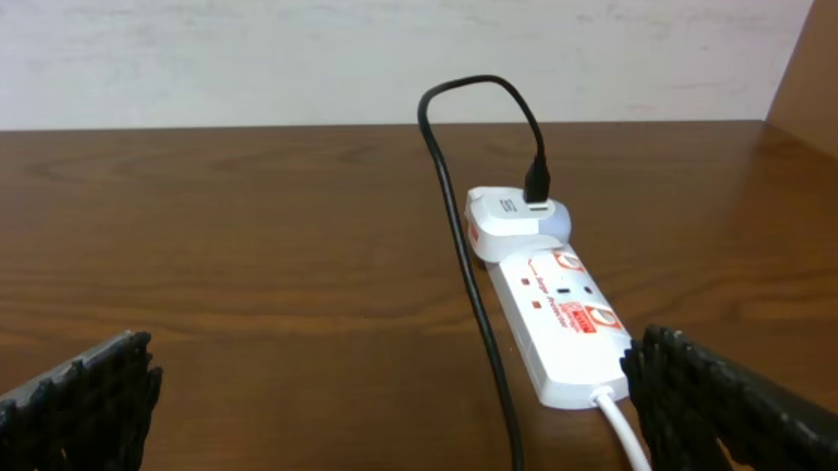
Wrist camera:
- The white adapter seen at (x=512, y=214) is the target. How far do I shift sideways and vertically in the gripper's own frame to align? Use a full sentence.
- The sideways and vertical offset from the gripper's axis to the white adapter seen at (x=512, y=214) is 3.8 inches right and 3.6 inches down.
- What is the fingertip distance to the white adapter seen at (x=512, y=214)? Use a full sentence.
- From the end effector fingertips to the white adapter seen at (x=512, y=214) it is 11.3 inches.
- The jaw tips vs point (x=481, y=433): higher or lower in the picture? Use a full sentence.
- In the picture, the jaw tips appear higher than point (x=481, y=433).
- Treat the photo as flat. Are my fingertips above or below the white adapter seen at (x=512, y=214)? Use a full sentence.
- In the photo, the fingertips are below the white adapter seen at (x=512, y=214).
